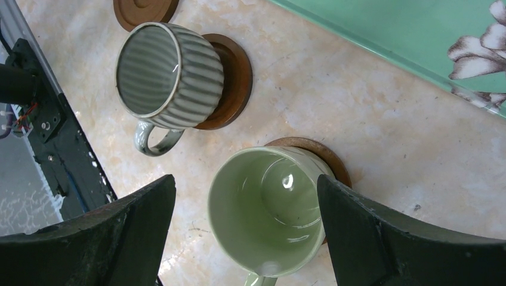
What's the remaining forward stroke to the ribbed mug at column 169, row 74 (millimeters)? 171
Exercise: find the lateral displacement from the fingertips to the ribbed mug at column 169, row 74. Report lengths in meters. left by 0.091
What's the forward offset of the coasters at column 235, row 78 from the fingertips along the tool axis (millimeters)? 155
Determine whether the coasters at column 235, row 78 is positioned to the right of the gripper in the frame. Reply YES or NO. NO.
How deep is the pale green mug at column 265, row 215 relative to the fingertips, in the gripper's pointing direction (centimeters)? 2.8
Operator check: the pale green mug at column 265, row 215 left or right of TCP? right
